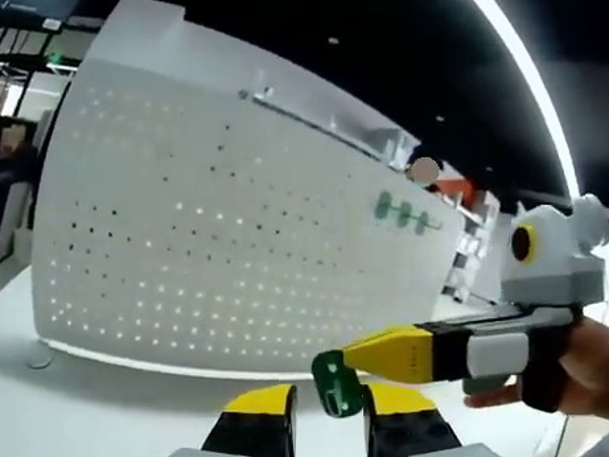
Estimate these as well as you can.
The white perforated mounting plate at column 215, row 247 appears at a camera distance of 0.33 metres.
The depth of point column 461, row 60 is 1.94 metres.
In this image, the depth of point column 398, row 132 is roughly 2.91 metres.
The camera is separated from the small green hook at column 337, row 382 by 0.13 metres.
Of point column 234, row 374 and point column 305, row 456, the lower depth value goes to point column 305, row 456.
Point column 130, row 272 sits 0.29 metres from the camera.
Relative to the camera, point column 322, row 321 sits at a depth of 0.42 metres.
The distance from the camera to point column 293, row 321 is 0.40 metres.
